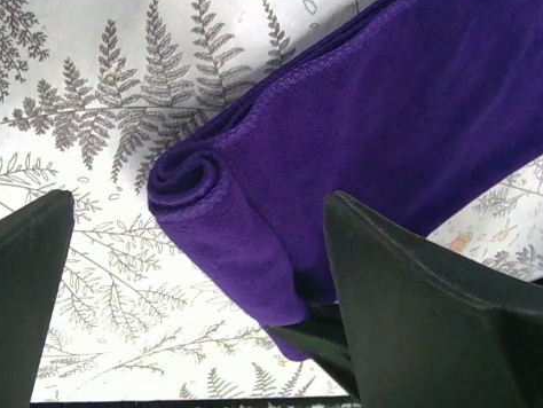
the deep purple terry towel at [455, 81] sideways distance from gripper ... 12.9 centimetres to the right
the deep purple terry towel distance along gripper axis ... 10.2 centimetres
